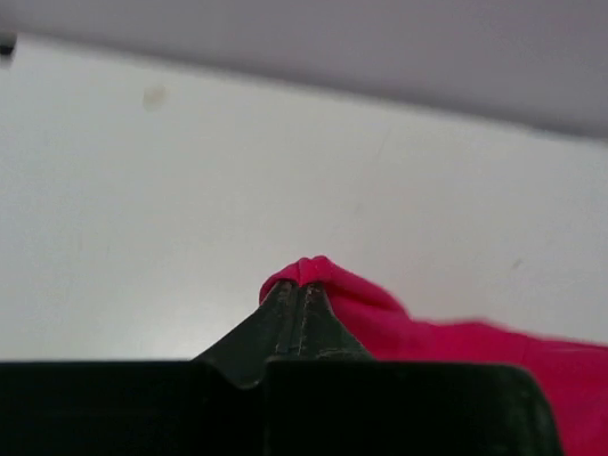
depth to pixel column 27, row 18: 0.50 meters
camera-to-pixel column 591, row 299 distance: 0.51 meters
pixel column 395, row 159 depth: 0.54 meters
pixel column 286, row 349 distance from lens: 0.09 meters
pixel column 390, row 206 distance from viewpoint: 0.50 meters
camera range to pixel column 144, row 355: 0.38 meters
